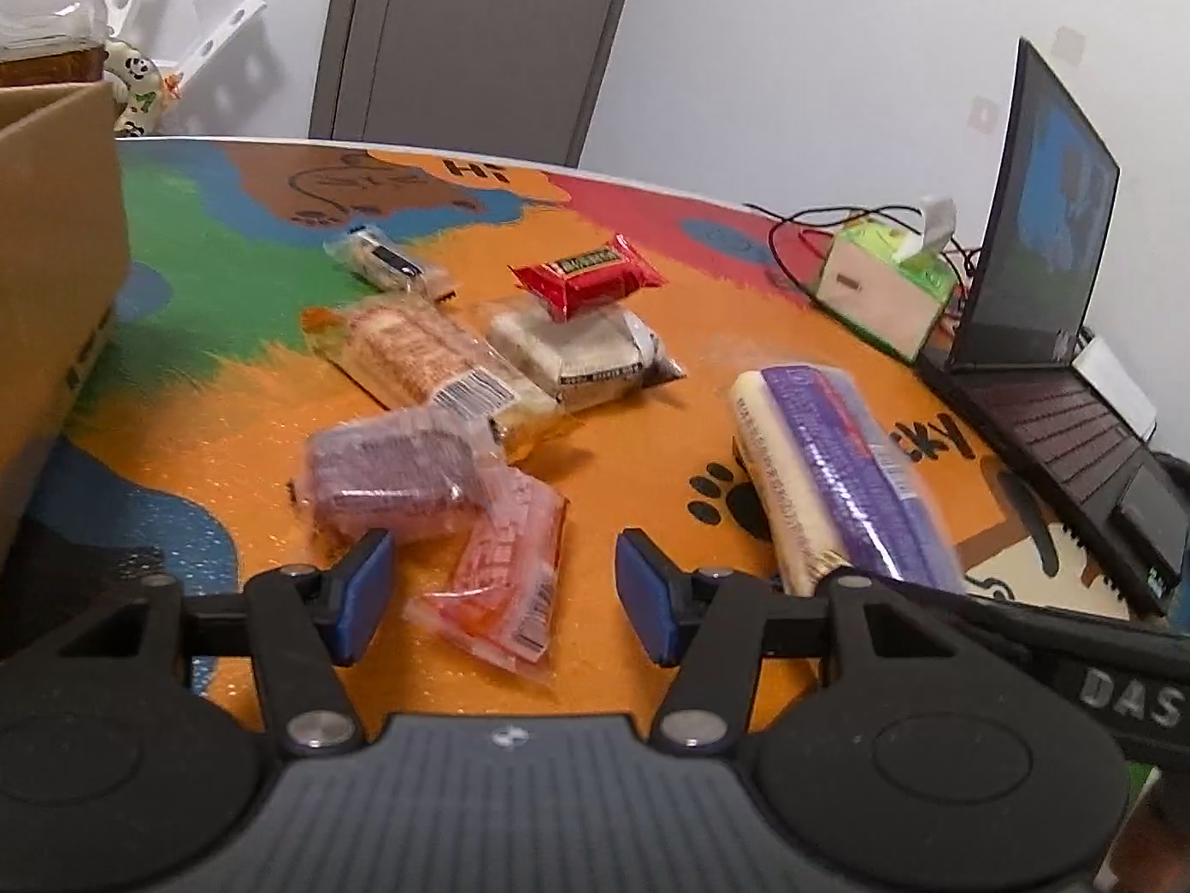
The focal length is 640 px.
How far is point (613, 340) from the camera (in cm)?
25.4
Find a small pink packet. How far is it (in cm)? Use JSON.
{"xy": [506, 574], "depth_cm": 15.1}
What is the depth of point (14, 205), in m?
0.116
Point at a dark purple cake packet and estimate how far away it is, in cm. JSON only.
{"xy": [391, 476], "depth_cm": 16.4}
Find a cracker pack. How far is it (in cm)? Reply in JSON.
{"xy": [421, 356], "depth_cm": 21.7}
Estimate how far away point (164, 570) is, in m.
0.149
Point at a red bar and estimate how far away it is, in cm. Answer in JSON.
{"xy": [587, 274], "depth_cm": 24.4}
